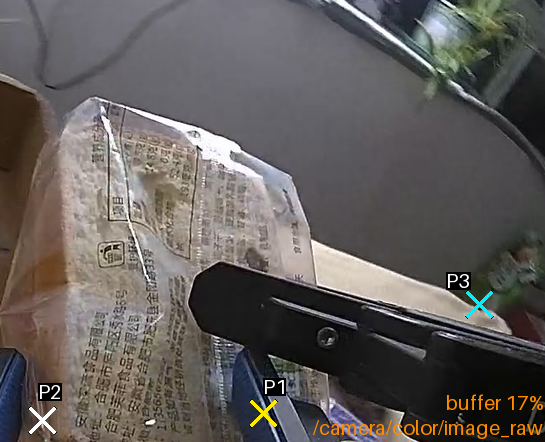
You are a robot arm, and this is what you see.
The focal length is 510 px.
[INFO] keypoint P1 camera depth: 9.3 centimeters.
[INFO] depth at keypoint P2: 9.1 centimeters.
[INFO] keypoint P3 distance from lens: 112.6 centimeters.
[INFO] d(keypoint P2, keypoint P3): 117.7 centimeters.
